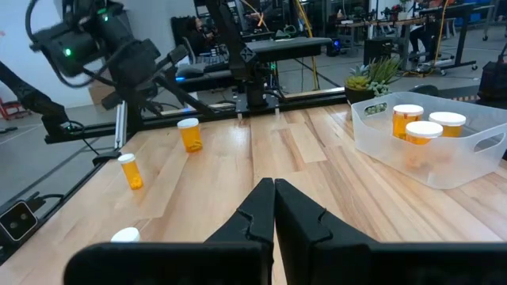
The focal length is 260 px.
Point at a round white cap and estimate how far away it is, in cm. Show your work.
Location: (125, 233)
Edges: (115, 234), (139, 234)
Size in the image = 139 − 115 = 24 px
Actual size ≈ 2.4 cm
Depth = focal length × actual size ÷ size in the image = 260 × 2.4 ÷ 24 = 26.0 cm
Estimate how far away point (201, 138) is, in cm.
62.7
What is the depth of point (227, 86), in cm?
114.1
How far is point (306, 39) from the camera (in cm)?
120.6
